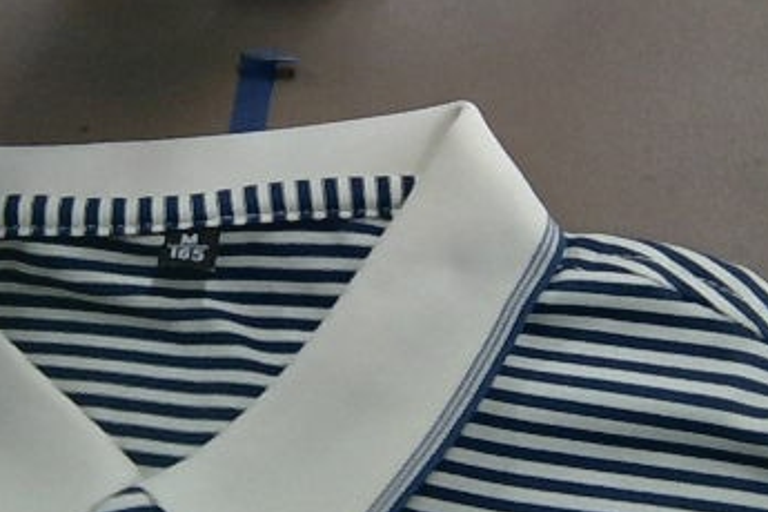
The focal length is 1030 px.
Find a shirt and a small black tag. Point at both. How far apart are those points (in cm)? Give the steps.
Shirt: at (234, 461), depth: about 23.7 cm
Small black tag: at (190, 250), depth: about 25.6 cm
Gap in the image plane: about 5.0 cm
Depth gap = 25.6 - 23.7 = 1.9 cm
Total distance = sqrt(gap in the image plane^2 + depth gap^2) = sqrt(5.0^2 + 1.9^2) = 5.3 cm
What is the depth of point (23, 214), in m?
0.260
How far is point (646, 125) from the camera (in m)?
0.269
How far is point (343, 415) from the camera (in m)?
0.238
